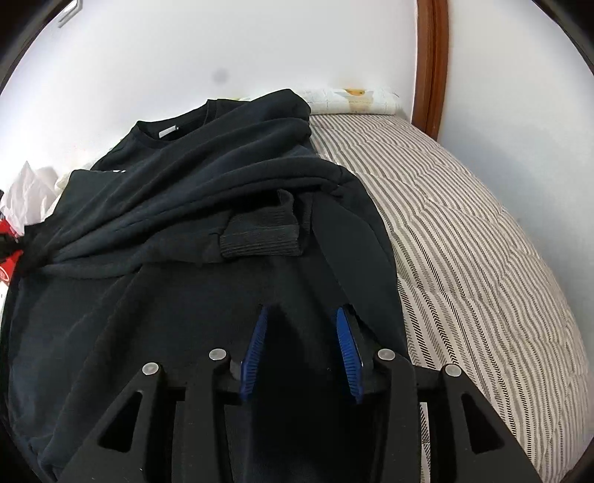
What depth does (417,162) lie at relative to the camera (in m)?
0.260

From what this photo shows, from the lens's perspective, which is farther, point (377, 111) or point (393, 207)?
point (377, 111)

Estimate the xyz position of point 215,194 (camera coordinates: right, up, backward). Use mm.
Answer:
(-67, 46, -165)

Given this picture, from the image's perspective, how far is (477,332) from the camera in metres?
0.119

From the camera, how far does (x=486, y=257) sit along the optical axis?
0.157 meters

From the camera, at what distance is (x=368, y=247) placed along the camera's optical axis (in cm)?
14.3

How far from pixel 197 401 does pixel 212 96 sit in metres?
0.501

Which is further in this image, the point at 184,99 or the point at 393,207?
the point at 184,99

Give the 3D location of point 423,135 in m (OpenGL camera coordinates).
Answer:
(0.220, 0.215, -0.332)

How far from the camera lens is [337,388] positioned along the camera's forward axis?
106mm

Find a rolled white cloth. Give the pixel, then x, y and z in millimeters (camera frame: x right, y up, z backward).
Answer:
(353, 100), at (100, 299, -367)

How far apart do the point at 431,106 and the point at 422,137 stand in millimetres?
168

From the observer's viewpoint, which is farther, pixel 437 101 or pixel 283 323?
pixel 437 101

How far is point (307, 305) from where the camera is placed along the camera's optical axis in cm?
13.3

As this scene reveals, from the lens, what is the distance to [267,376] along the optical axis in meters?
0.110

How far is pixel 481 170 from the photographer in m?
0.323

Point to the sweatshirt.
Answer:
[186, 193]

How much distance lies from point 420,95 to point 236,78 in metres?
0.404

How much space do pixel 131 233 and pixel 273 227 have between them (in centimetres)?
13.1
